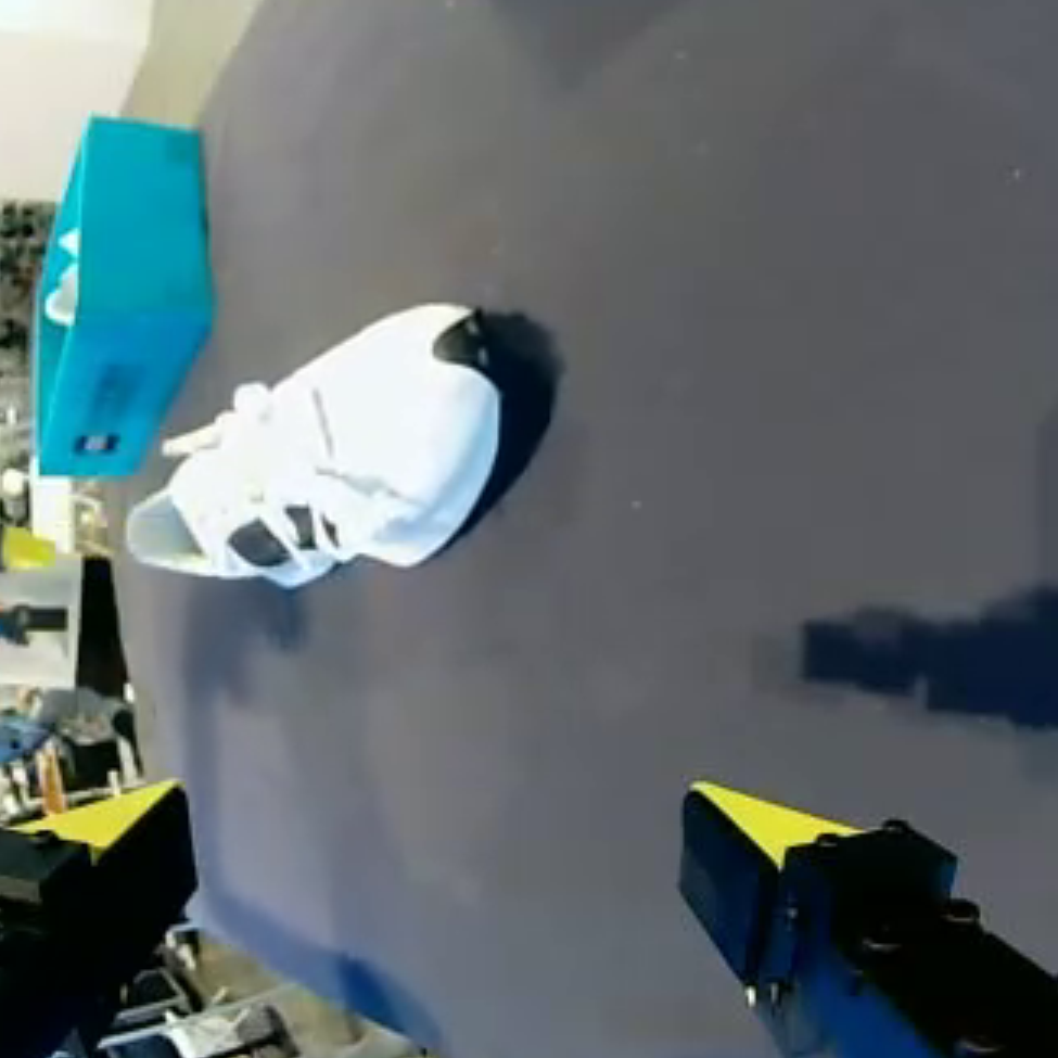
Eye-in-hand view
Is a rightward sweep from the image centre the one that risks meeting the shoe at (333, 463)? Answer in JSON. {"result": "no"}
Is a leftward sweep from the image centre the one that risks meeting the shoe? Answer in JSON. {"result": "yes"}
If this photo were placed immediately to the left of another photo, would the teal box at (109, 372) be closer to the join than to this photo's outer edge? Answer in JSON. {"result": "no"}
Would tapping the teal box at (109, 372) from the left move it closer to the middle of the image? Answer in JSON. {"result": "yes"}
